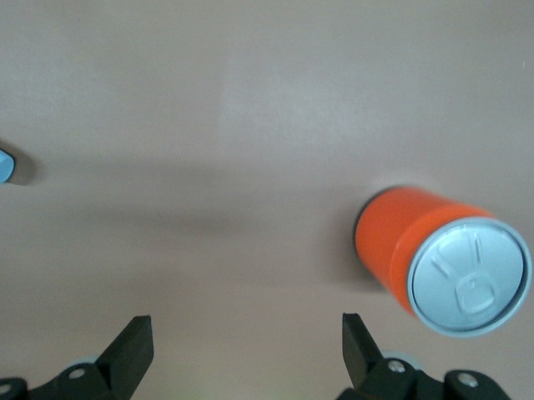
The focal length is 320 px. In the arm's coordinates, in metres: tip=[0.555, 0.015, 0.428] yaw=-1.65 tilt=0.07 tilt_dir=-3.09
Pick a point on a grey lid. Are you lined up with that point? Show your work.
Grey lid: pixel (473, 277)
Going straight down, the gripper lands at: (258, 189)
Gap right in the picture ~ 0.278 m
Gap up in the picture ~ -0.088 m
Picture right, in the arm's axes = (cos(yaw), sin(yaw)) = (cos(-1.65), sin(-1.65)) = (-0.079, -0.997)
Picture up, in the arm's axes = (-sin(yaw), cos(yaw)) = (0.997, -0.079)
Move = gap right * picture right + gap up * picture up = 0.278 * (-0.079, -0.997) + (-0.088) * (0.997, -0.079) = (-0.110, -0.270) m
Goal = tip + move = (0.555, 0.015) + (-0.110, -0.270) = (0.445, -0.255) m
Length of the move = sqrt((-0.110)**2 + (-0.270)**2) = 0.292 m
Lined up (within 0.02 m)? 0.292 >= 0.02, so no
